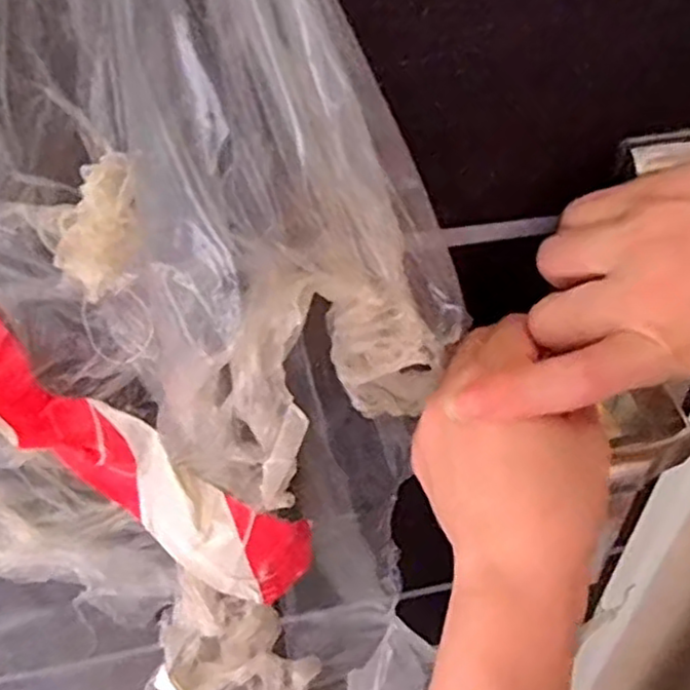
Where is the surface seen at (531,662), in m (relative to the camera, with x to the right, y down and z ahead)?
(0.060, 0.102, 0.225)

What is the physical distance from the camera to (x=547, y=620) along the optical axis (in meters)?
0.23

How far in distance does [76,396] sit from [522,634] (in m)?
0.19

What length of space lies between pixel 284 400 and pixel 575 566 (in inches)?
4.50

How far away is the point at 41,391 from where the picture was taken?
282 millimetres

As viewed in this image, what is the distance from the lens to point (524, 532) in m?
0.24

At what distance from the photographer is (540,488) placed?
24.6 cm

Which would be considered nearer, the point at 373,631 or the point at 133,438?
the point at 133,438

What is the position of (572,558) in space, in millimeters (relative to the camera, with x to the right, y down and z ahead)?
(76, 72, 240)

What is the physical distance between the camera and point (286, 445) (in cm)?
27.0

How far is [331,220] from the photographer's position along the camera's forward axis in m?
0.25

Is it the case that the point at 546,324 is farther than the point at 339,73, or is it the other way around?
the point at 546,324

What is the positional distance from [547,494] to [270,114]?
15.0 centimetres

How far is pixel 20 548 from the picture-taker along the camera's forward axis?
29.6 cm

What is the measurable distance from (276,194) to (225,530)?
0.15m

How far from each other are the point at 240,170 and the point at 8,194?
0.229ft

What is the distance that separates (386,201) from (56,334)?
0.420ft

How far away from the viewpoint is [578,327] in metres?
0.27

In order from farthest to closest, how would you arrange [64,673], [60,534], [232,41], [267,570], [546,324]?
[64,673] > [267,570] > [60,534] > [546,324] > [232,41]

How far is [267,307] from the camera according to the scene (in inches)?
9.58

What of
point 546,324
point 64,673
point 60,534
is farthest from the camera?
point 64,673

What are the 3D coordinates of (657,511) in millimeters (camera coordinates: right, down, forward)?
(284, 152, 653)

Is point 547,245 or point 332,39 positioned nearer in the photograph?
point 332,39
